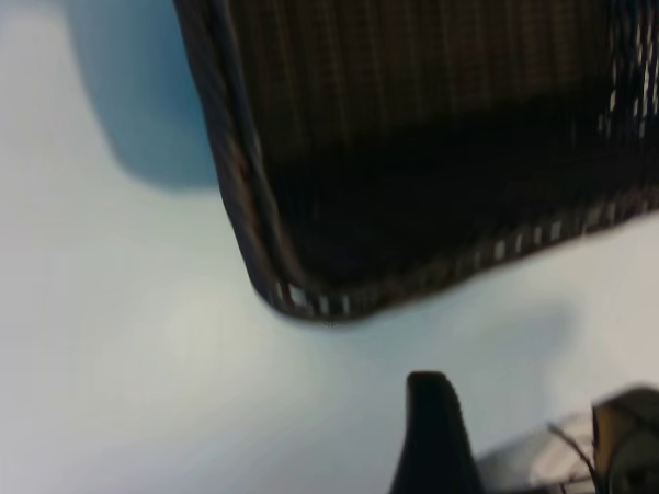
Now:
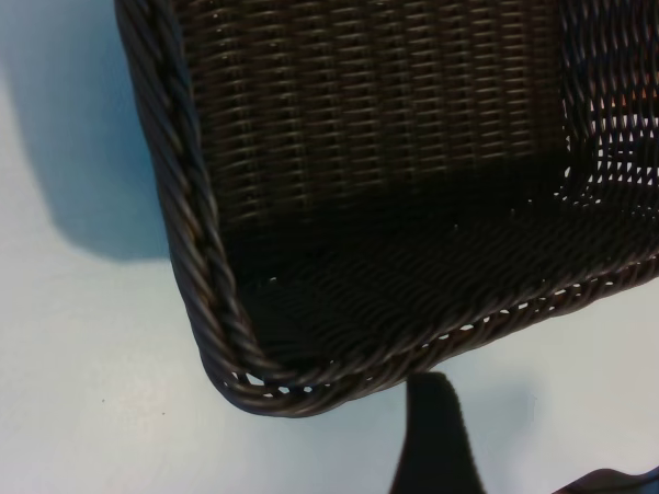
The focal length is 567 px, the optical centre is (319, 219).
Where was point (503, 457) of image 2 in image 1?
[538, 374]
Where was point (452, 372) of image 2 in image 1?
[488, 295]
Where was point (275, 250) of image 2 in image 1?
[315, 180]
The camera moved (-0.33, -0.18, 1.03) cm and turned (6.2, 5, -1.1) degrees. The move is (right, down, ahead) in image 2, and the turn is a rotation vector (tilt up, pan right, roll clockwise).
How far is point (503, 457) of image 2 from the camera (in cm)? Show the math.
Match in image 1: (538, 374)
Lens distortion: small
Corrected for the turn = (538, 374) rotated by (-6.2, -5, 1.1) degrees = (486, 440)
Parallax in x = 486 - 503 = -17 px
Pixels from centre = 486 - 319 = 167 px
Depth = (focal length × move right - pixels from centre × move ahead) / parallax = (567 × (-0.33) - 167 × 1.03) / (-17) = (-187.11 - 172.01) / (-17) = -359.12 / (-17) = 21.1 cm
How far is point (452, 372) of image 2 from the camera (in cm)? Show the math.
Match in image 1: (488, 295)
Lens distortion: small
Corrected for the turn = (488, 295) rotated by (-6.2, -5, 1.1) degrees = (436, 359)
Parallax in x = 436 - 452 = -16 px
Pixels from centre = 436 - 319 = 117 px
Depth = (focal length × move right - pixels from centre × move ahead) / parallax = (567 × (-0.33) - 117 × 1.03) / (-16) = (-187.11 - 120.51) / (-16) = -307.62 / (-16) = 19.2 cm
